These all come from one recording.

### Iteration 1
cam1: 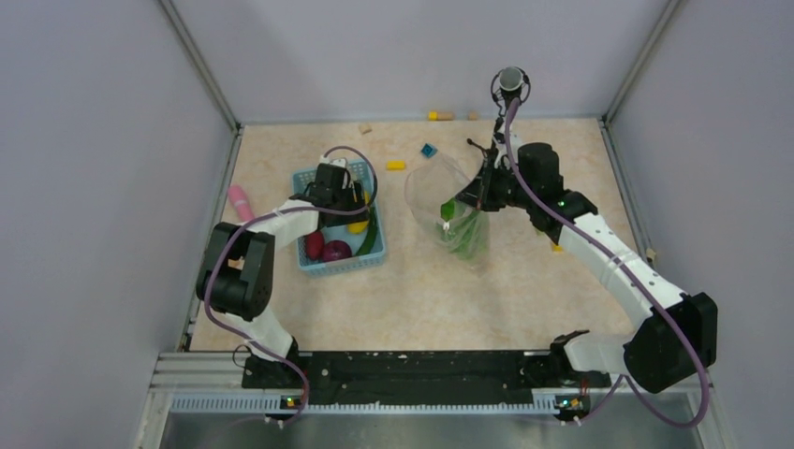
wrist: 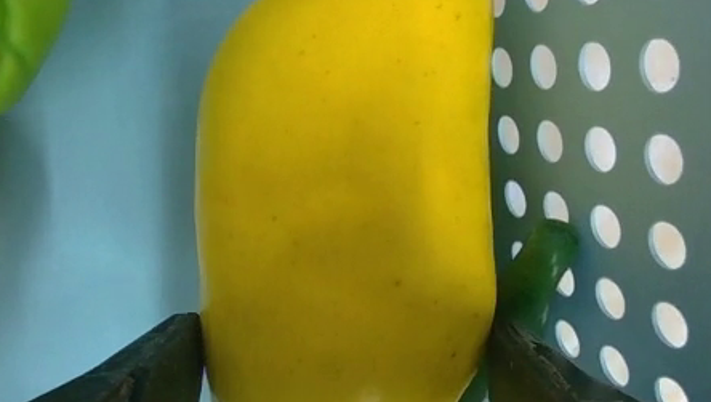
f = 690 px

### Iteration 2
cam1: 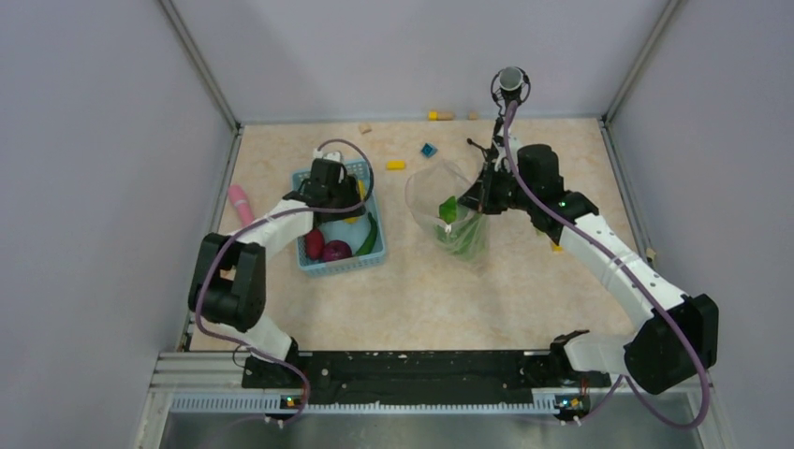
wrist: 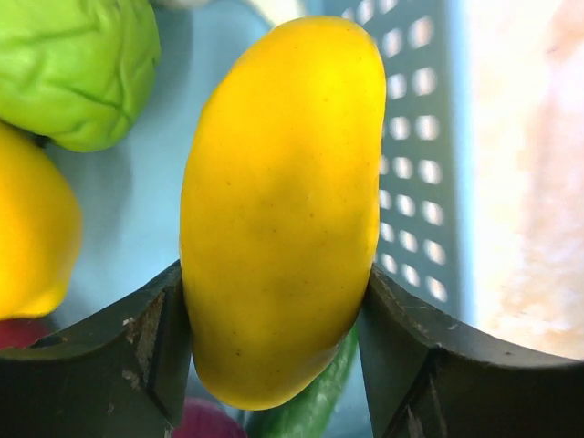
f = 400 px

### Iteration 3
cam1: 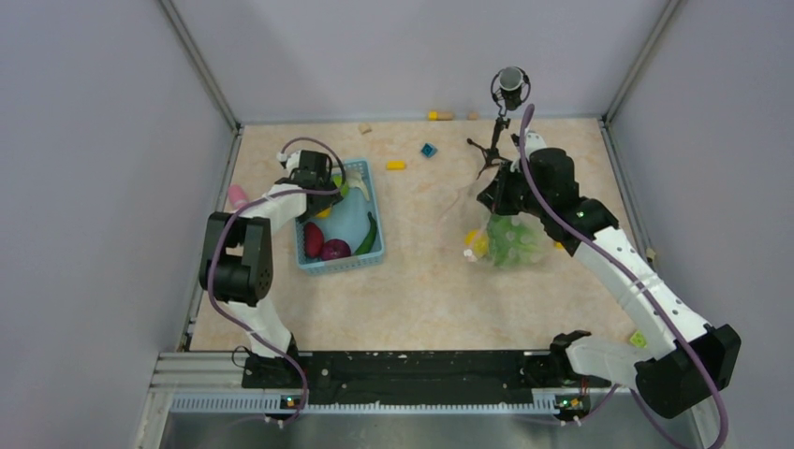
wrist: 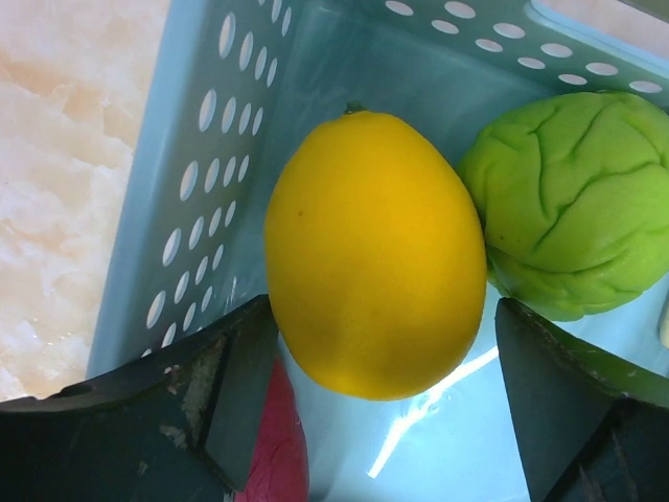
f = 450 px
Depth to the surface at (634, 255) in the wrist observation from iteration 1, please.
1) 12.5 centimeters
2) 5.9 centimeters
1
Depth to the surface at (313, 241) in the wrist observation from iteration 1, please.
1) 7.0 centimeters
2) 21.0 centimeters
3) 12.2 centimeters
3
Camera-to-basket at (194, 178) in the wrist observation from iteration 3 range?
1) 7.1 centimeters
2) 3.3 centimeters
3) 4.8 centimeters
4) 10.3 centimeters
4
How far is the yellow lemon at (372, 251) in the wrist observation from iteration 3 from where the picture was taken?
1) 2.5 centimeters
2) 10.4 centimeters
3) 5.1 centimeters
2
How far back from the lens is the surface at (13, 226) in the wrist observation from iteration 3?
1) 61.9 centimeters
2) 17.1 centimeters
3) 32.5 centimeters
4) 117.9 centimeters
2
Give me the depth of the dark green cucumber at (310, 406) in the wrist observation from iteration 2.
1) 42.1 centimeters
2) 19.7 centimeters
2
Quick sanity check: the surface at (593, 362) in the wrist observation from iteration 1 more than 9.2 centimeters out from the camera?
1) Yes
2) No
1
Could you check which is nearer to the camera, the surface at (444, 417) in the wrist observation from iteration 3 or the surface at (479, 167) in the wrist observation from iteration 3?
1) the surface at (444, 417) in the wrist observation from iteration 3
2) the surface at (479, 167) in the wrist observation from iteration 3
2
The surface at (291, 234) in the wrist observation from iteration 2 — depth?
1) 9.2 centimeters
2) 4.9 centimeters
1
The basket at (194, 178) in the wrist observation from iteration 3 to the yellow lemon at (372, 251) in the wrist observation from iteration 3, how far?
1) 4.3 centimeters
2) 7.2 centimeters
1
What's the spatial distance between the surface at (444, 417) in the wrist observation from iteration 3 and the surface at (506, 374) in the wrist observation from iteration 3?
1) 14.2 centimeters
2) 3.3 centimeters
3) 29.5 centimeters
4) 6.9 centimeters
4
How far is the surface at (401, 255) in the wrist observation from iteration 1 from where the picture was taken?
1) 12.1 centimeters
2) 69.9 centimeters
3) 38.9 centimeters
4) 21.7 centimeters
1
